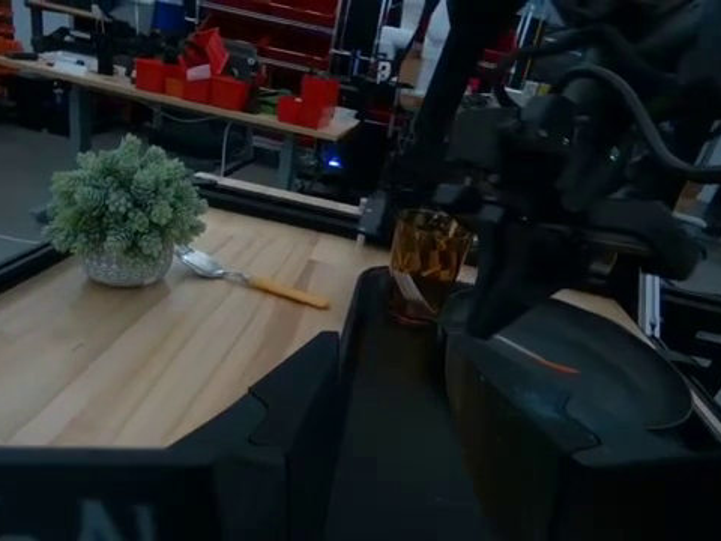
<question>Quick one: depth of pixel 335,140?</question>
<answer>2229 millimetres.</answer>
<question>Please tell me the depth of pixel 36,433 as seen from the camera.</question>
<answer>315 millimetres.</answer>
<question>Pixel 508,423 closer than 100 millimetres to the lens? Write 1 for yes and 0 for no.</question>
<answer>1</answer>
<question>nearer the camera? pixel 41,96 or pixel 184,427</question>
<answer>Pixel 184,427.</answer>
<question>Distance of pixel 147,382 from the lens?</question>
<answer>383 millimetres.</answer>
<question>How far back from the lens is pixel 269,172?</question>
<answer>3484 millimetres.</answer>
